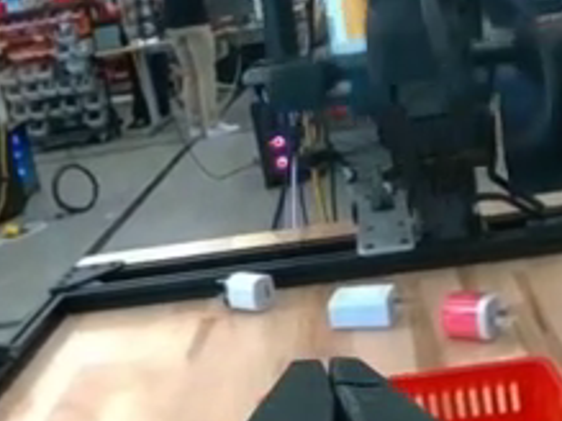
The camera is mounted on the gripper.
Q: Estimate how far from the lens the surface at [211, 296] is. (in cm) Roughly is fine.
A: about 76 cm
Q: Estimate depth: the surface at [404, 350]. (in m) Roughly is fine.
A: about 0.60 m
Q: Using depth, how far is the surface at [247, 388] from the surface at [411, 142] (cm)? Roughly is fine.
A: about 25 cm
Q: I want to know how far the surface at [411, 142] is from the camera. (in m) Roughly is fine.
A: about 0.70 m
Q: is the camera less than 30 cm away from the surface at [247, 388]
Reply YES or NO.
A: NO
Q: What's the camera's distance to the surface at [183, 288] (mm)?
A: about 765 mm
